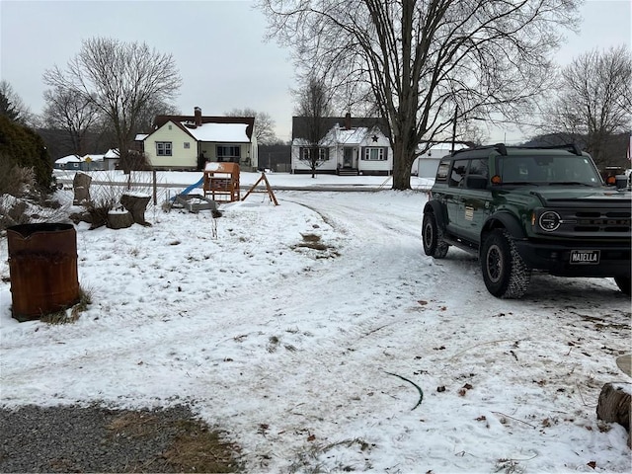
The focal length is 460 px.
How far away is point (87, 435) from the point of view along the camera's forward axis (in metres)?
3.03

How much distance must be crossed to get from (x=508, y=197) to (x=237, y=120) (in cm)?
5393

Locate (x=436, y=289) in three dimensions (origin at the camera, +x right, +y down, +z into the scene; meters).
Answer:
(1.71, 0.75, 6.45)

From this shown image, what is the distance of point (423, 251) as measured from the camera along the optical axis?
9.28m

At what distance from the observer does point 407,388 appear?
11.7 ft

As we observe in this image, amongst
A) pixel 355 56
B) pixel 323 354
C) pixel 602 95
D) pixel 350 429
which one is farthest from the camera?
pixel 602 95

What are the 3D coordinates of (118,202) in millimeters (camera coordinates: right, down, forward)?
(-4276, -739, 9922)

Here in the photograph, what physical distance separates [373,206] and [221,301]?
1311cm

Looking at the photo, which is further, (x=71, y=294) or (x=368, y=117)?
(x=368, y=117)

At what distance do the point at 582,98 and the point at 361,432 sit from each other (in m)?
48.6

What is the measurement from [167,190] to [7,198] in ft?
17.5

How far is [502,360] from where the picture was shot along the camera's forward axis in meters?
3.95

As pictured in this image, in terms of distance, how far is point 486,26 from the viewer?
843 inches

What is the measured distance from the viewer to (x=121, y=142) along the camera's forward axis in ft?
117

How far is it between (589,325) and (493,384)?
2069mm

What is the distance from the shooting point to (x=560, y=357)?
397cm

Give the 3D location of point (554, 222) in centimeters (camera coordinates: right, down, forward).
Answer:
(279, -17, 534)

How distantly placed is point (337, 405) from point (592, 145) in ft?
152

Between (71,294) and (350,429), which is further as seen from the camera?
(71,294)

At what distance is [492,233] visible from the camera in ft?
20.2

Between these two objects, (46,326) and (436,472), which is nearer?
(436,472)

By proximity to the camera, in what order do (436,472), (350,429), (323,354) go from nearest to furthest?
(436,472) < (350,429) < (323,354)

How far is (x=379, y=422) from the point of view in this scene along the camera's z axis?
309 cm
